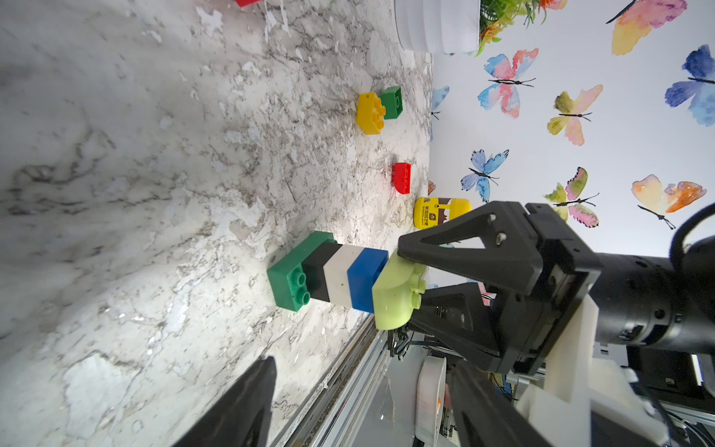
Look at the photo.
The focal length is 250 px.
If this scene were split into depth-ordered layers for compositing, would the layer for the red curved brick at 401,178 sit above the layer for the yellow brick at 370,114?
no
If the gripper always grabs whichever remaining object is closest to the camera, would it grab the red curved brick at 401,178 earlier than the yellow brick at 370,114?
no
